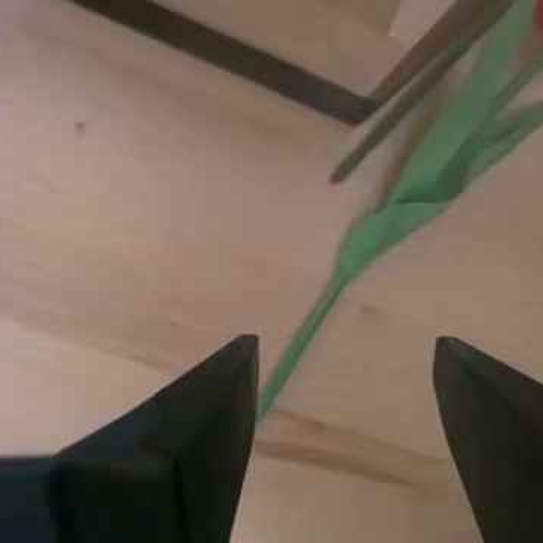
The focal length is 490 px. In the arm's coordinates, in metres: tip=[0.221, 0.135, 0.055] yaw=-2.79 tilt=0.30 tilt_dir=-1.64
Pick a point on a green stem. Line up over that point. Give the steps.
Green stem: pixel (335, 287)
Spot straight below the gripper: (306, 302)
Offset right in the image ~ 0.010 m
Offset up in the image ~ 0.005 m
Image right, in the arm's axes = (cos(yaw), sin(yaw)) = (cos(-2.79), sin(-2.79)) = (-0.939, -0.344)
Image up, in the arm's axes = (-sin(yaw), cos(yaw)) = (0.344, -0.939)
Move = offset right * image right + offset up * image up = 0.010 * (-0.939, -0.344) + 0.005 * (0.344, -0.939) = (-0.008, -0.008) m
New position = tip + move = (0.221, 0.135) + (-0.008, -0.008) = (0.213, 0.127) m
Length of the move = sqrt((-0.008)**2 + (-0.008)**2) = 0.011 m
Lined up before the move (within 0.02 m)? 0.011 < 0.02, so yes
